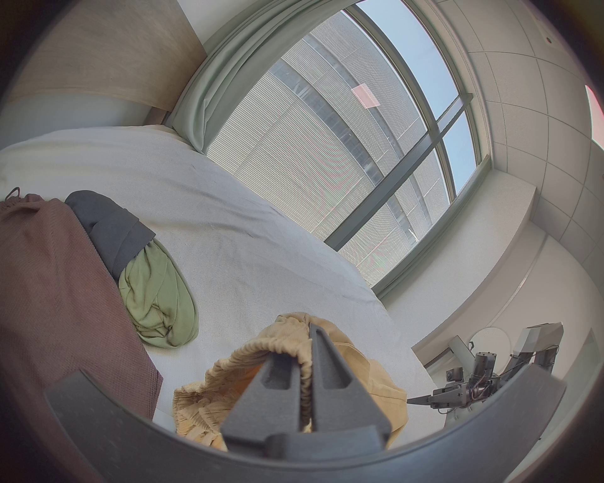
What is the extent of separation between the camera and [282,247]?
2.117 ft

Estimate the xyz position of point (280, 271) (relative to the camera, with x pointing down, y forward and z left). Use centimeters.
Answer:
(9.1, 48.9, 6.4)

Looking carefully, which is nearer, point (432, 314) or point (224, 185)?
point (224, 185)

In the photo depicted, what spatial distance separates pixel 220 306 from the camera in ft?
0.811

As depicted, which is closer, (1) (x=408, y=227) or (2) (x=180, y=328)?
(2) (x=180, y=328)

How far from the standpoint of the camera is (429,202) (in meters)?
1.560

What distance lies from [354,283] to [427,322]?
1.254 m

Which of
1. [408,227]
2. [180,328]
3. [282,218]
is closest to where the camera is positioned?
[180,328]

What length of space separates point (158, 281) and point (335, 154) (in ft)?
4.263

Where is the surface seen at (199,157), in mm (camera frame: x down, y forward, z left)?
(-440, 707, 534)

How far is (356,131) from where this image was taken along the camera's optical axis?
1.086 m

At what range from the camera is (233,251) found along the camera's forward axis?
0.388 meters

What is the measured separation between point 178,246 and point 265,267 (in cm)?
23.6

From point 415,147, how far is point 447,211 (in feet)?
3.149

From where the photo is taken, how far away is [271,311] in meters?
0.326

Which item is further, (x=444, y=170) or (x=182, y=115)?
(x=444, y=170)

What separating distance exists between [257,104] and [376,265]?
6.297 ft

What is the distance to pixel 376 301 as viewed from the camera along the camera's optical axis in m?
1.149

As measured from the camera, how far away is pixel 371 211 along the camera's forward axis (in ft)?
4.523

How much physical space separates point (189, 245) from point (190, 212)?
0.118m

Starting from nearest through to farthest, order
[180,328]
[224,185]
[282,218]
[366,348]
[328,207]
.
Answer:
[180,328]
[366,348]
[224,185]
[282,218]
[328,207]

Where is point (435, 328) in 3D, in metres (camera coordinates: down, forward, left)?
(0.952, 1.328, -1.461)

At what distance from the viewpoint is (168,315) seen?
153 millimetres
